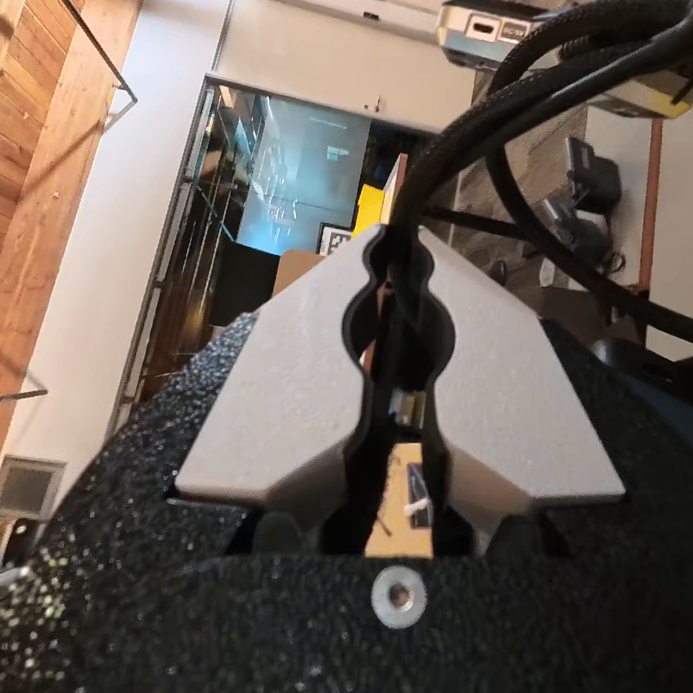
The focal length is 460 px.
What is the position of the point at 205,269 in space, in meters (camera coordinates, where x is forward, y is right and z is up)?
(3.986, -1.174, 0.702)

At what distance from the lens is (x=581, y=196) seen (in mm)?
579

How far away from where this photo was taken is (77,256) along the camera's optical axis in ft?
12.385

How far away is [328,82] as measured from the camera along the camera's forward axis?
3.976 metres

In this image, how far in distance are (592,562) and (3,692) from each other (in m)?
0.064

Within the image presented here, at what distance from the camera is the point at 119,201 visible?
3798 mm

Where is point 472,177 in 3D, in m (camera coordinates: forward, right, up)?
(3.731, 1.090, 1.496)

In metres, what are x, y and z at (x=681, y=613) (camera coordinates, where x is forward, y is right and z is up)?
(0.053, 0.038, -0.029)

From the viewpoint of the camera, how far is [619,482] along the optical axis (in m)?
0.065

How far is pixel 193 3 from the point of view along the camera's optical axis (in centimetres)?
381.7

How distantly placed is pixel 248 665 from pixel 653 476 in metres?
0.056

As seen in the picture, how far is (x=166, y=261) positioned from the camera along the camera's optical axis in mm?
3935

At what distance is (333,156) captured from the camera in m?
4.011

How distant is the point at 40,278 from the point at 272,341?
14.019ft

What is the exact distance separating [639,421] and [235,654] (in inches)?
2.49

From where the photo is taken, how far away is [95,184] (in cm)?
377.8
